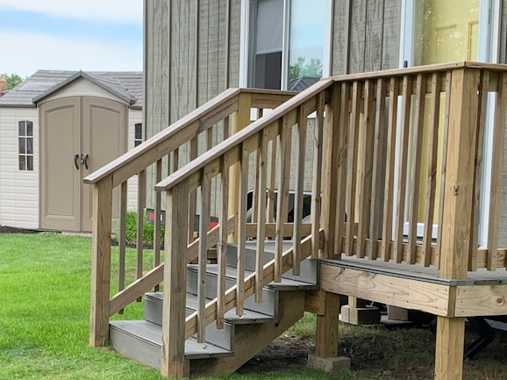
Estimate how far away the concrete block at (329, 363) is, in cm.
603.9
